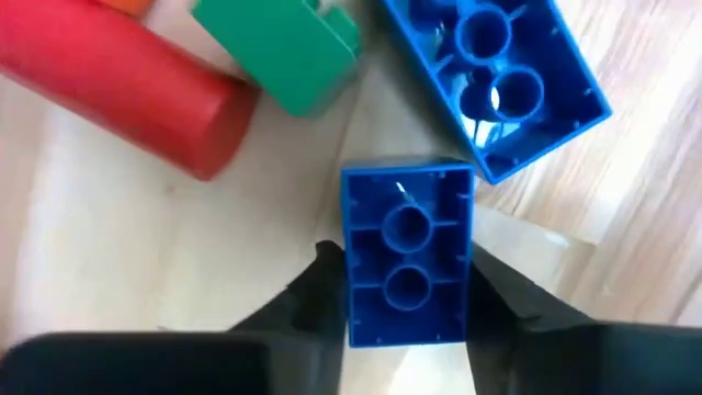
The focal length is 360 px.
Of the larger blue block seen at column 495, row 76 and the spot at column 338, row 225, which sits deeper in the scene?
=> the spot at column 338, row 225
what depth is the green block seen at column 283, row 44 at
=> 8.0cm
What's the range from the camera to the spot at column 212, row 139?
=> 9.5cm
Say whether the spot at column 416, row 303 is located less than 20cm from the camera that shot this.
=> yes
